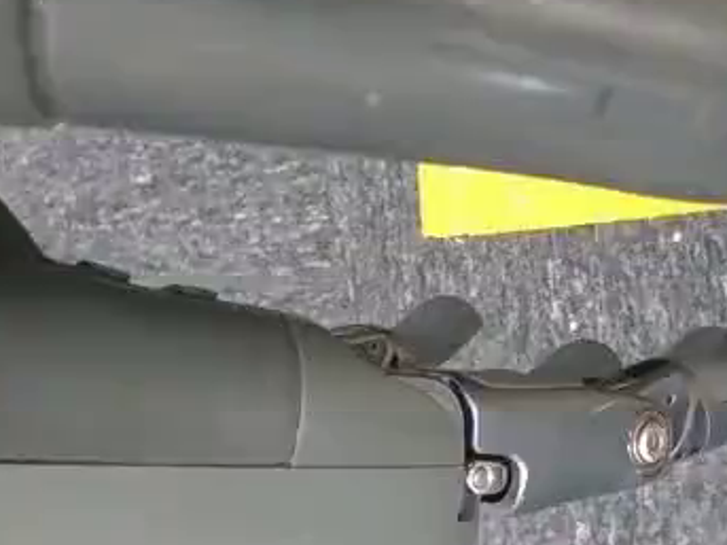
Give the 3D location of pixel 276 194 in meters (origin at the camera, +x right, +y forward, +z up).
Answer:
(-0.079, 0.920, 0.077)

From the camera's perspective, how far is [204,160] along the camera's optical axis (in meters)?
0.976

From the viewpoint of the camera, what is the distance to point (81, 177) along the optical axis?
42.77 inches

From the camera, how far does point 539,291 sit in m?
0.750

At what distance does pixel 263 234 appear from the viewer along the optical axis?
36.64 inches

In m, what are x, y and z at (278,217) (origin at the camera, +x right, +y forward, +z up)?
(-0.076, 0.918, 0.054)

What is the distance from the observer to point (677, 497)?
26.78 inches

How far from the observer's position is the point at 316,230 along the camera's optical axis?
0.891 meters

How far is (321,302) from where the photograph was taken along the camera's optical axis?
0.893 m

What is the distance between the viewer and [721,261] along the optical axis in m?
0.652

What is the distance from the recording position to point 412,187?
826 mm

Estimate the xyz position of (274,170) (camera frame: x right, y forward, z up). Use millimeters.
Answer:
(-81, 923, 100)
